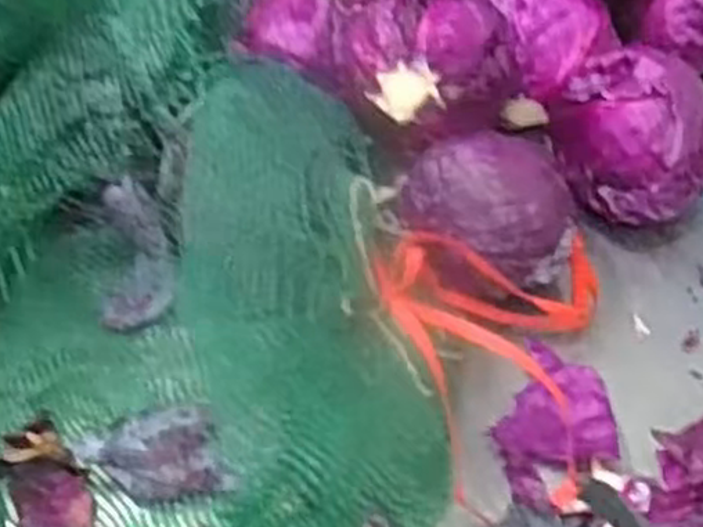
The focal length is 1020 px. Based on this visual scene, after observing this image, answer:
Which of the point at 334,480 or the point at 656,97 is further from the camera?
the point at 656,97

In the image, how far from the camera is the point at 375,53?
0.63m

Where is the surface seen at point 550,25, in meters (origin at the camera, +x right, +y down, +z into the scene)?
(0.139, -0.166, 0.707)

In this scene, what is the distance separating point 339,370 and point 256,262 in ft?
0.23

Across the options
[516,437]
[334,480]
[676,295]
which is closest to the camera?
[334,480]

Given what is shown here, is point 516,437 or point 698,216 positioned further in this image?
point 698,216

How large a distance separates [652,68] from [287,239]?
27.3cm

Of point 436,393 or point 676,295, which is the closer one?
point 436,393

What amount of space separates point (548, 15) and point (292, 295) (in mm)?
311

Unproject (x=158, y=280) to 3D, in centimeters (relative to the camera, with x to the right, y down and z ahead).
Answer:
(-12.7, 1.1, 69.0)

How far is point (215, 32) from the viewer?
0.69m

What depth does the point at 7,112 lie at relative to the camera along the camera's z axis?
0.63 m

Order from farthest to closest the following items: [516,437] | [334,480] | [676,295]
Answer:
[676,295]
[516,437]
[334,480]

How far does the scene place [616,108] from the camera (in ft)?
2.10

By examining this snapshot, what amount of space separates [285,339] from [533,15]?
32.4 cm

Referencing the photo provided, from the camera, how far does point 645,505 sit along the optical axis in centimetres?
54.6

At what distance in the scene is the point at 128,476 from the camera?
59.3cm

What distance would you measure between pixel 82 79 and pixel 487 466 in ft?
1.14

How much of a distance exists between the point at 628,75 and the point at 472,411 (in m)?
0.24

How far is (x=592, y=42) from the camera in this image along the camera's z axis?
2.343 feet

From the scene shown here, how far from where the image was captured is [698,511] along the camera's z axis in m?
0.53

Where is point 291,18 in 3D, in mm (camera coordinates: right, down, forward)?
(-41, -170, 712)

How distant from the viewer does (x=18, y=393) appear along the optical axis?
651mm
